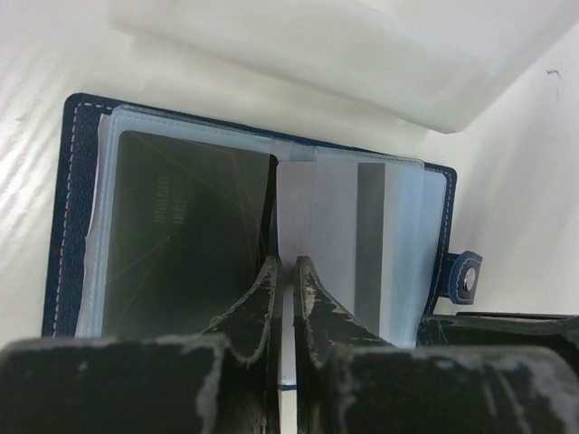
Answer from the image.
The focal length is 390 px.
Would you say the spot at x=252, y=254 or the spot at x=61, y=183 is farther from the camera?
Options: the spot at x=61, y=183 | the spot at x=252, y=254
the spot at x=252, y=254
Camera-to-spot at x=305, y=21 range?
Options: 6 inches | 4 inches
4 inches
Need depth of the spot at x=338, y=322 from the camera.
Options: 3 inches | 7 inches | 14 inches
3 inches
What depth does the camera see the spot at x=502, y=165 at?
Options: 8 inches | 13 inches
8 inches
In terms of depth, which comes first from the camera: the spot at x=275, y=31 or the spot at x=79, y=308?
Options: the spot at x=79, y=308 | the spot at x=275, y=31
the spot at x=275, y=31
